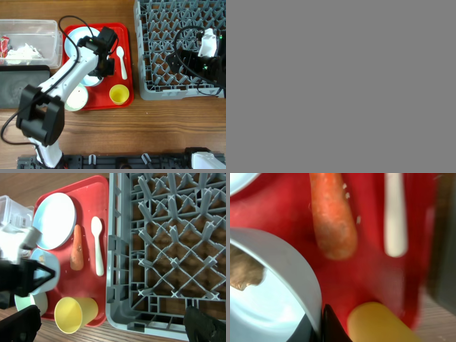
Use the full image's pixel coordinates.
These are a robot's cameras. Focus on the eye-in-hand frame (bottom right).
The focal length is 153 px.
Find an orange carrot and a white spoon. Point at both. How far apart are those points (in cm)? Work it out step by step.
Orange carrot: at (332, 215), depth ≈ 11.9 cm
White spoon: at (394, 215), depth ≈ 14.6 cm
Difference in the image plane ≈ 6.2 cm
Depth difference = 14.6 - 11.9 = 2.7 cm
Total distance = √(difference in the image plane² + depth difference²) = √(6.2² + 2.7²) = 6.8 cm
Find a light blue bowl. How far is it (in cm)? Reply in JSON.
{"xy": [264, 309], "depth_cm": 13.5}
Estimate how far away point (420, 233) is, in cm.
15.4
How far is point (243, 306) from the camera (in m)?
0.133
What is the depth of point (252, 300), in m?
0.133
